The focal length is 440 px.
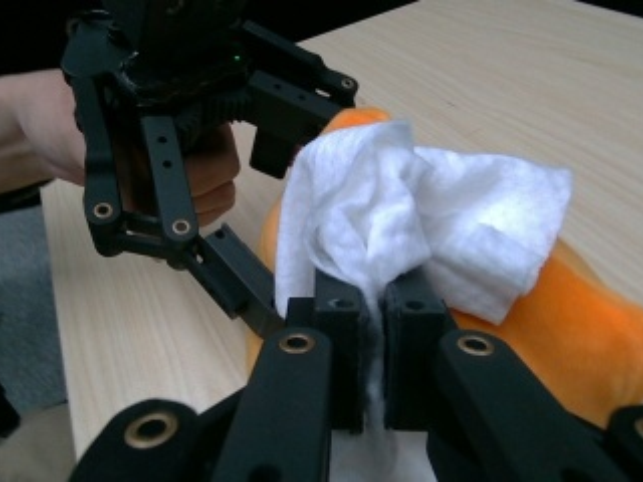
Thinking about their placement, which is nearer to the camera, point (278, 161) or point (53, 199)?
point (278, 161)

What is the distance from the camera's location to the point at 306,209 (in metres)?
0.103

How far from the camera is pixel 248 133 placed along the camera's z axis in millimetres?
395

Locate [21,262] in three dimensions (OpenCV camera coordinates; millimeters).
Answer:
(-894, 63, 1282)

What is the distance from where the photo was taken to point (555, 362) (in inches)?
3.58

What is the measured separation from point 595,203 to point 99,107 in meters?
0.286

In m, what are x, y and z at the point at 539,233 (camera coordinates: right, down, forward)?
(0.046, -0.001, 0.092)

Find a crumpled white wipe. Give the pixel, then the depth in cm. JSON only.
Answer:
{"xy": [414, 215], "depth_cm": 9.0}

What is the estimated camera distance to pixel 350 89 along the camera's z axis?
0.592 feet

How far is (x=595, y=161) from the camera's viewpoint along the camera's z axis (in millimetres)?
309

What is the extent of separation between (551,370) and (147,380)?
0.205 m

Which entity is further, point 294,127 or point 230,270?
point 294,127

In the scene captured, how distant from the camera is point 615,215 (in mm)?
272

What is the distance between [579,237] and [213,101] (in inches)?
8.87

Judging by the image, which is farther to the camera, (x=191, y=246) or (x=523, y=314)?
(x=191, y=246)

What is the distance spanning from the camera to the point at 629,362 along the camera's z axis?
3.41 inches

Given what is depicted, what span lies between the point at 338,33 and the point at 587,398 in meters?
0.521

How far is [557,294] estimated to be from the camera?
9.4 cm
